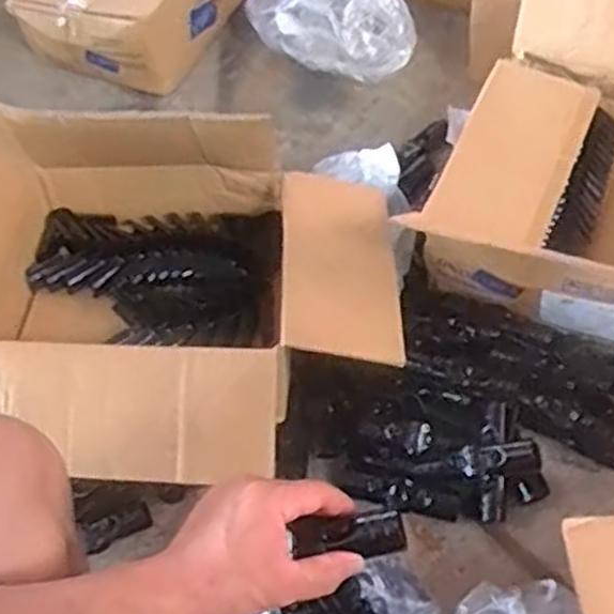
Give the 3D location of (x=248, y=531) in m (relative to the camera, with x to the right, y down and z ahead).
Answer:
(-0.038, 0.145, 0.519)

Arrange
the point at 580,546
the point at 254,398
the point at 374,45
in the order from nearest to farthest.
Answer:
the point at 580,546
the point at 254,398
the point at 374,45

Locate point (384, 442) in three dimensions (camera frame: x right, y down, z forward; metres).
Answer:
(0.088, 0.154, 0.912)

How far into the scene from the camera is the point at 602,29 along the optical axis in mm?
1042

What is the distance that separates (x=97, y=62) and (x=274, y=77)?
0.283m

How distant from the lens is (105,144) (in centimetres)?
97.5

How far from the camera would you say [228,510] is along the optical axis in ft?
1.733

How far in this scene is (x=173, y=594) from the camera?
1.652 ft

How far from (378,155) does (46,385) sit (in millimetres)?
503

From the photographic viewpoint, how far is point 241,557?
513mm

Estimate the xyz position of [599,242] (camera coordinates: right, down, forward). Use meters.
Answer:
(0.418, -0.092, 1.163)

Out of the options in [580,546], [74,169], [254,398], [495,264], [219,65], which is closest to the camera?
[580,546]

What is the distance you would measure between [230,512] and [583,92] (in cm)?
77.8

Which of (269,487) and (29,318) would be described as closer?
(269,487)

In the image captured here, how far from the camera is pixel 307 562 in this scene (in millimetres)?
535

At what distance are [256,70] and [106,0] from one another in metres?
0.262

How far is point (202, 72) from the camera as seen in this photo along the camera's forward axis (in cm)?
134.7

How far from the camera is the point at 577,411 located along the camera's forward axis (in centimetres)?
88.4

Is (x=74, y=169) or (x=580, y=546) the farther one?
(x=74, y=169)

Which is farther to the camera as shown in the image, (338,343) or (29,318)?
(29,318)

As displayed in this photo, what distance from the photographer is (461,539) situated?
866mm

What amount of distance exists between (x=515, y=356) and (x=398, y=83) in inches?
21.90
